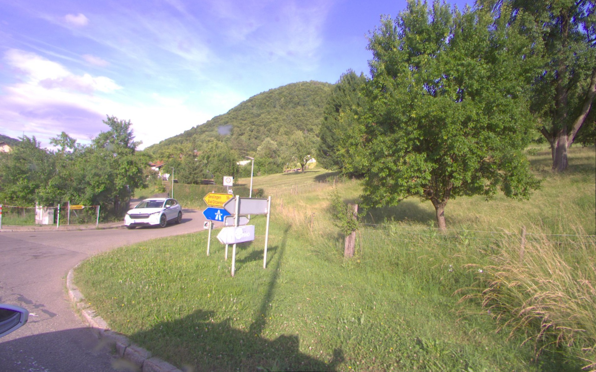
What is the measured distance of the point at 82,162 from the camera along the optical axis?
60.3ft

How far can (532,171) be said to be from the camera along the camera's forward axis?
29.4ft

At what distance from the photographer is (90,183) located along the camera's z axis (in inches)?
708

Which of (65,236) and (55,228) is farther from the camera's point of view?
(55,228)

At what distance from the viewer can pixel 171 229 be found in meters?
15.6

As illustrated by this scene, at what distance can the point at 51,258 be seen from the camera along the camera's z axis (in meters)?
7.38

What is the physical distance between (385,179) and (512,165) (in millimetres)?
3388

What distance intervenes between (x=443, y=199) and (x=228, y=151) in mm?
36373

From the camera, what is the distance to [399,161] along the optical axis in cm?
1092

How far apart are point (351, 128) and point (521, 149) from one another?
5.86 meters

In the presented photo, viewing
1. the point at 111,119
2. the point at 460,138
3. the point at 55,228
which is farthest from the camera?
the point at 111,119

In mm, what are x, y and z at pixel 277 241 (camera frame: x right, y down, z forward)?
(-783, 1786, 11292)

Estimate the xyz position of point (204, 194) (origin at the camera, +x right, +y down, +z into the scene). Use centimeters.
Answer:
(-1068, 31, 3457)

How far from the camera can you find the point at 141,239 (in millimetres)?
11226

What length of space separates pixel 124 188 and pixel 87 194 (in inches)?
123

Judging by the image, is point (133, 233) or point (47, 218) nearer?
point (133, 233)

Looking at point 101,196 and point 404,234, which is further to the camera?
point 101,196

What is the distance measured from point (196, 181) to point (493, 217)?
3828 centimetres

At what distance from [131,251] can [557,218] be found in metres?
14.1

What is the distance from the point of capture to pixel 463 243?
769 cm

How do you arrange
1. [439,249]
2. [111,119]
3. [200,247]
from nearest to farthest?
[439,249] → [200,247] → [111,119]

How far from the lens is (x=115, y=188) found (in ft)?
68.7

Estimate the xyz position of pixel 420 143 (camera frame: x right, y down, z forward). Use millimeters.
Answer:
(3639, -1391, 9061)
